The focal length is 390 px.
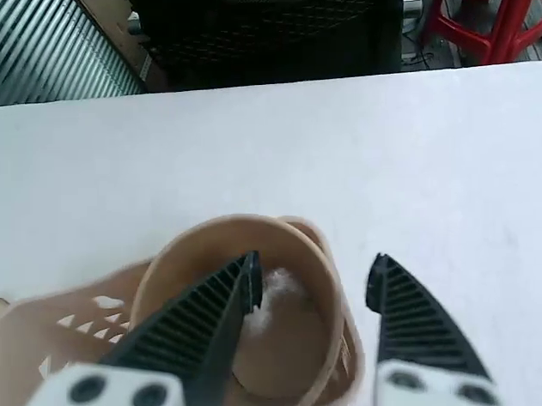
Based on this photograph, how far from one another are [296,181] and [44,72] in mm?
814

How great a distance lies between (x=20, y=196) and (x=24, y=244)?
57 mm

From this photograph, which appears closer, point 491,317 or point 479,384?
point 479,384

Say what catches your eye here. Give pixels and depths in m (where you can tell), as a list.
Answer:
- beige slotted plastic basket [70, 343]: 0.198 m
- brown paper cup [285, 335]

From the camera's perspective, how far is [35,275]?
35.5 centimetres

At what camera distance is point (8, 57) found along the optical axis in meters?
0.809

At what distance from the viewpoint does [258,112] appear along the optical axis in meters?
0.392

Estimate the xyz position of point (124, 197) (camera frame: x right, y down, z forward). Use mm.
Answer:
(-140, -5, 375)

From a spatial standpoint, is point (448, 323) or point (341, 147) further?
point (341, 147)

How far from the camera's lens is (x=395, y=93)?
1.220ft

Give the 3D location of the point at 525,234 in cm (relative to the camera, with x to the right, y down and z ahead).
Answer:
(19.4, 2.4, 29.2)

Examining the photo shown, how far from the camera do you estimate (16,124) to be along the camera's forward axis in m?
0.445

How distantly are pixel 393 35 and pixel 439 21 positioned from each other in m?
0.701

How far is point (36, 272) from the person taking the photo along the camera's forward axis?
35.6 centimetres

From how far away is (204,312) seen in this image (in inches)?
4.05

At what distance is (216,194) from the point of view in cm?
35.8

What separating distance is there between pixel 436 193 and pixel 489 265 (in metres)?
0.069

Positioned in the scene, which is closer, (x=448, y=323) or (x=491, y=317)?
(x=448, y=323)
